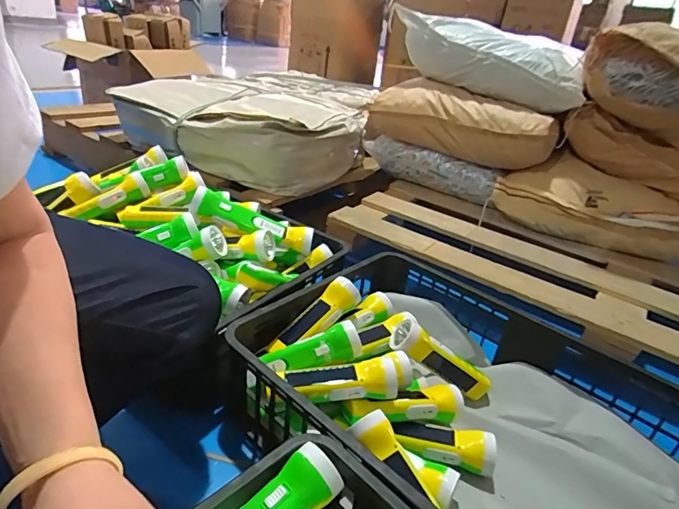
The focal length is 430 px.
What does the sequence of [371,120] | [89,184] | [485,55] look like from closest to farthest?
[89,184] < [485,55] < [371,120]

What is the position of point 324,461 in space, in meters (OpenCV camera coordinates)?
(-0.015, 0.192, 0.402)

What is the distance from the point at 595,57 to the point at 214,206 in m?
0.80

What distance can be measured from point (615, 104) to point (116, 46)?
1.74 meters

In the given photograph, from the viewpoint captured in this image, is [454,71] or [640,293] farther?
[454,71]

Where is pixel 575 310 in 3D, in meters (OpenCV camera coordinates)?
(0.412, 0.098, 0.779)

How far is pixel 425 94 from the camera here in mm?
1081

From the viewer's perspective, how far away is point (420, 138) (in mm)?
1137

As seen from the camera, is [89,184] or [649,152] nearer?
[89,184]

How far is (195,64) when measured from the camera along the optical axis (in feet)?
6.54

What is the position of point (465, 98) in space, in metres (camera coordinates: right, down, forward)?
(0.299, -0.373, 1.052)

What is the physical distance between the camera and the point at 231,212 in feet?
2.43

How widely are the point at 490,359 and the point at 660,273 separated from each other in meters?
0.51

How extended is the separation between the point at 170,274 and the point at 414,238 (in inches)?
23.48

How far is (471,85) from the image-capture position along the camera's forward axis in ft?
3.54

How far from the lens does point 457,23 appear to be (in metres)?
1.07

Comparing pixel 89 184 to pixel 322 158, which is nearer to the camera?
pixel 89 184

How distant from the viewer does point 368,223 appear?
1.01 meters

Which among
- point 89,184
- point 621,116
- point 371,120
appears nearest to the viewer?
point 89,184

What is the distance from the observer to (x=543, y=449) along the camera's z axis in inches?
24.01

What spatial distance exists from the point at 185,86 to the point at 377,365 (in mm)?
1009

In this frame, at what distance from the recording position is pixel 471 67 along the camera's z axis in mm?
1002

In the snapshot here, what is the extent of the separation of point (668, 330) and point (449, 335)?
0.37 metres
